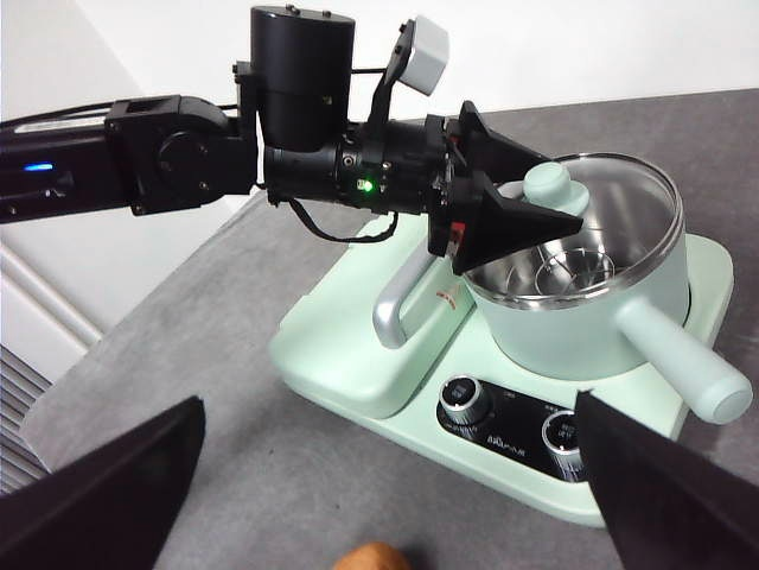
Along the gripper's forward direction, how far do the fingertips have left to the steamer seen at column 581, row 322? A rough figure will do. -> 21 centimetres
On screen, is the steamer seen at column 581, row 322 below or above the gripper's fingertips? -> Above
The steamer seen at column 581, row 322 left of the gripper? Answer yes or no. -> No
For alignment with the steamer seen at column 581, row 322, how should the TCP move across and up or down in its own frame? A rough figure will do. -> 12 centimetres to the right, then 7 centimetres down
